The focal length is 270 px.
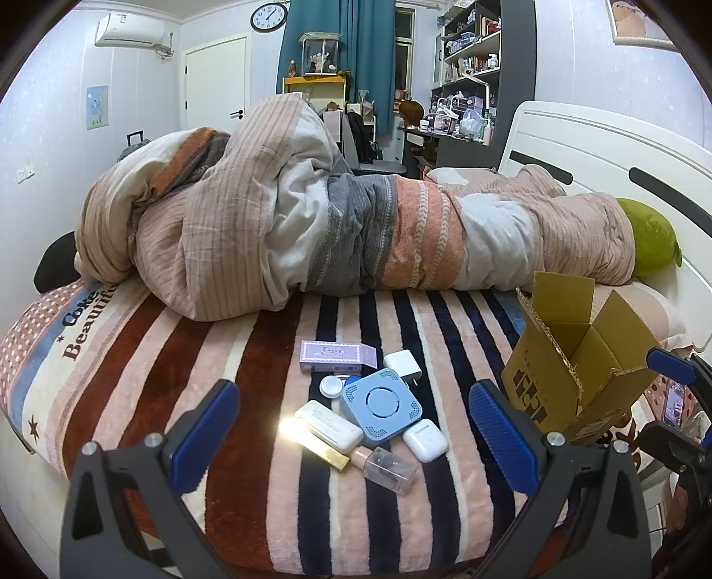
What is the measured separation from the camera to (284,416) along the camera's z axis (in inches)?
12.38

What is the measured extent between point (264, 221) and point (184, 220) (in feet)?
0.486

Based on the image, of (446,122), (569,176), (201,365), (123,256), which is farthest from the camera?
(446,122)

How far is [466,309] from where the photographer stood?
51.3 cm

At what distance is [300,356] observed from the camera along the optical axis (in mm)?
367

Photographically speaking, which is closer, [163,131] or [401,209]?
[401,209]

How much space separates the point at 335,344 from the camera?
1.270 ft

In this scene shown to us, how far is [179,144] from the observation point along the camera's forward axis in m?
0.376

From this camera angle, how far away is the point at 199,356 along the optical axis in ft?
1.224

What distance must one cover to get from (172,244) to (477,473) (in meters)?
0.568

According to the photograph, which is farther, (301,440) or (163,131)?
(163,131)

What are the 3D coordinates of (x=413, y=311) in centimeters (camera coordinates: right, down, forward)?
(10.8, 1.8, 50.4)

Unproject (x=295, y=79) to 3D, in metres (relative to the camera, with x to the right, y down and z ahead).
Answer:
(-0.596, -2.218, 2.008)

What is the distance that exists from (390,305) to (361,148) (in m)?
1.824

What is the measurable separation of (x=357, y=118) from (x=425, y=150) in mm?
727

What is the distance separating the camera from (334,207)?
385 millimetres

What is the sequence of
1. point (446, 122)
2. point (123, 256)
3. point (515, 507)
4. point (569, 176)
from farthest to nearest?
point (446, 122) → point (569, 176) → point (123, 256) → point (515, 507)

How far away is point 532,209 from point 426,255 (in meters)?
0.250

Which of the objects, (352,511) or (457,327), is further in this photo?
(457,327)

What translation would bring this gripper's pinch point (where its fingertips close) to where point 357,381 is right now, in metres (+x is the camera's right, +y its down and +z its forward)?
(0.002, 0.064, 0.197)

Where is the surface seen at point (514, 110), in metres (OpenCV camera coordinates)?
(0.921, -1.106, 1.093)

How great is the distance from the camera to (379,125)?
7.948ft

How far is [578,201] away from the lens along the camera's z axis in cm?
47.5

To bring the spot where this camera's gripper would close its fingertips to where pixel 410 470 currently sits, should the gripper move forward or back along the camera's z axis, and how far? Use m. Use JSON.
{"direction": "forward", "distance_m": 0.113}

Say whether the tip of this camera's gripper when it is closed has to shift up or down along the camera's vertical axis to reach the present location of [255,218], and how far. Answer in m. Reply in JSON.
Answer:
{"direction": "up", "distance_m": 0.145}

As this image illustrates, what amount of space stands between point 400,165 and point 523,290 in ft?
6.339

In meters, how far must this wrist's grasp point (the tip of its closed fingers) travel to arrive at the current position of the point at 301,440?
0.201
